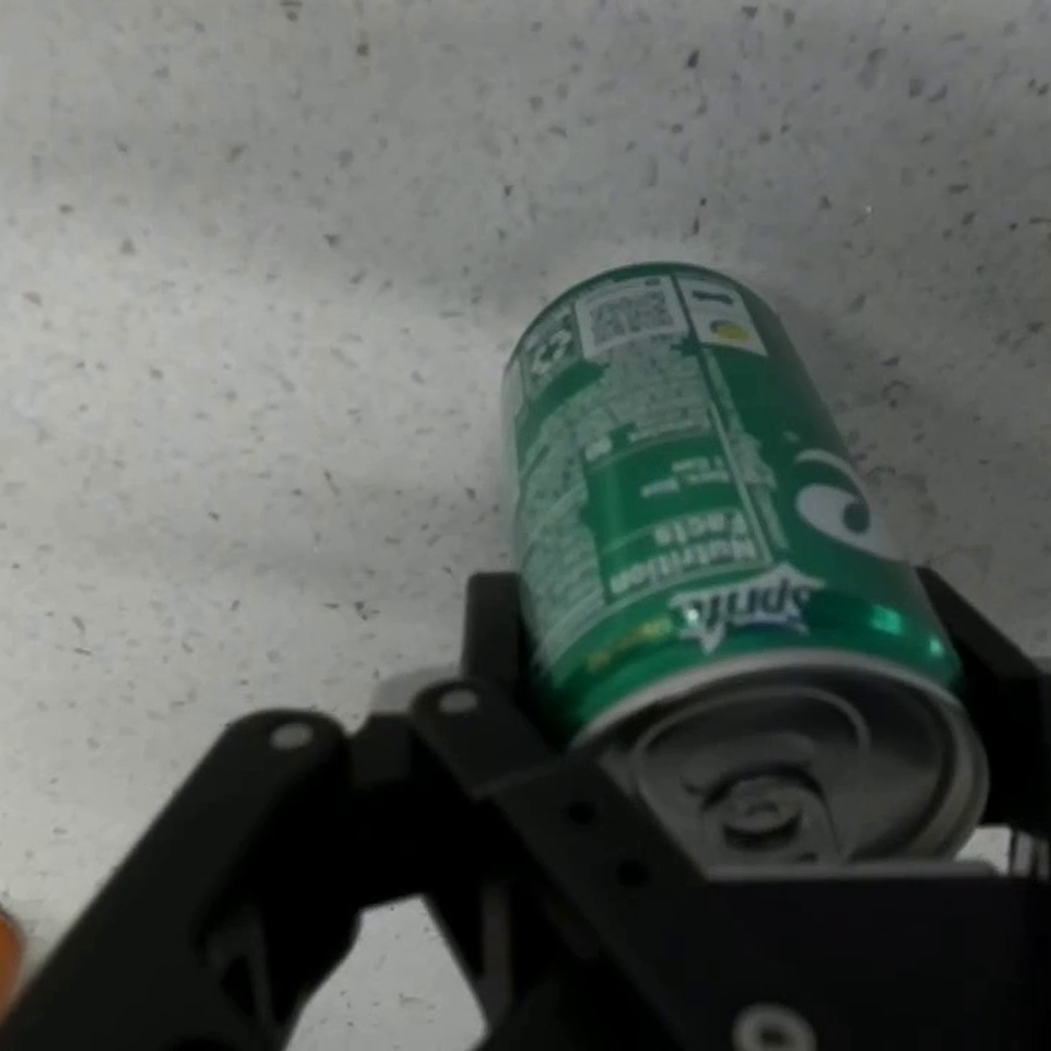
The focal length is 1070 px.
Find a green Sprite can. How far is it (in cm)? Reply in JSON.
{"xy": [748, 661], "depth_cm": 12.3}
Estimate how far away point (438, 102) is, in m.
0.177
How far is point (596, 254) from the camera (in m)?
0.195
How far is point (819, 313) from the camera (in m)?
0.205
